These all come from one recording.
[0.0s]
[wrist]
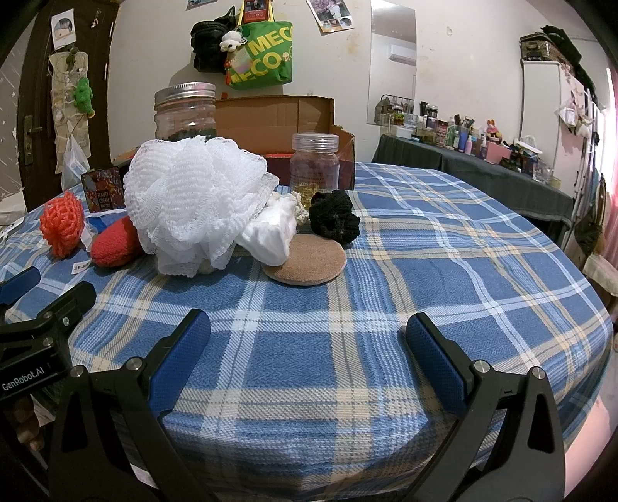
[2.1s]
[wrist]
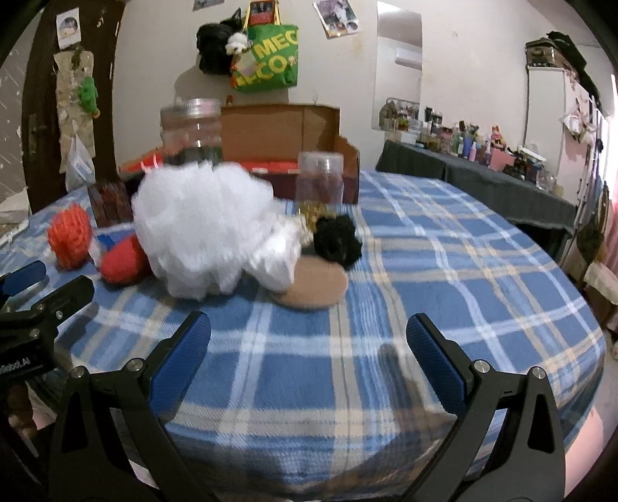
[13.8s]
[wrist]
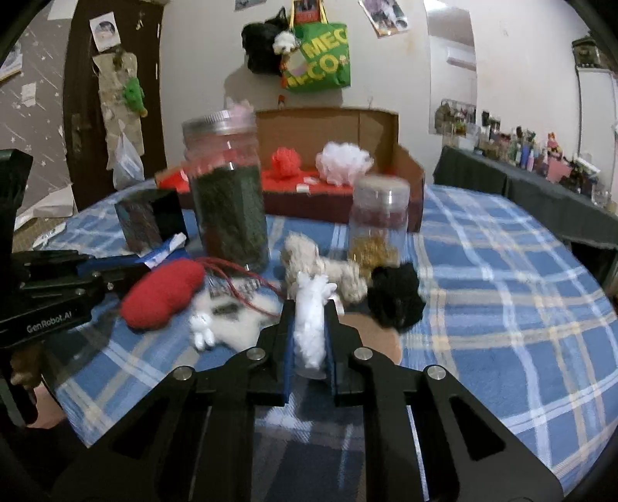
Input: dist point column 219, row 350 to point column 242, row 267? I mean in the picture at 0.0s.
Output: 2.6 in
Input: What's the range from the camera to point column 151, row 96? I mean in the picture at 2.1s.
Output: 42.0 in
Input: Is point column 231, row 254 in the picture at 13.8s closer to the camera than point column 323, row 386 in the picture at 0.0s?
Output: No
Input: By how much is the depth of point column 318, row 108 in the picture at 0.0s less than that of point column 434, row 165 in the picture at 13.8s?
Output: 27.7 in
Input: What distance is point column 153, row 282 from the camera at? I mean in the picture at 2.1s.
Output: 6.1 in
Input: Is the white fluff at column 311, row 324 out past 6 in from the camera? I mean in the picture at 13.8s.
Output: No
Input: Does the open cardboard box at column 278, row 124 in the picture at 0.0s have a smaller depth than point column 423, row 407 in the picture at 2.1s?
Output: No
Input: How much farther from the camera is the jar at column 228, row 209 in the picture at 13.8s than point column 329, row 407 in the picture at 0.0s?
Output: 3.5 in
